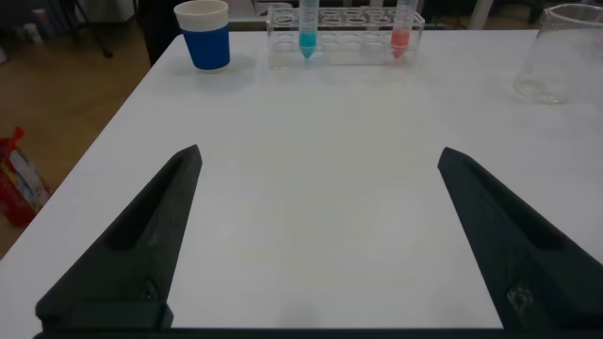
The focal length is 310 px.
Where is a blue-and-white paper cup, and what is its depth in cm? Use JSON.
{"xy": [203, 47], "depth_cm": 44.9}
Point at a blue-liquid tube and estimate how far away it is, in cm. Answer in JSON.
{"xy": [306, 13], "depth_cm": 45.0}
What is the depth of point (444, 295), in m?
0.23
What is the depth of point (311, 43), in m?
0.48
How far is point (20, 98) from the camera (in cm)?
185.2
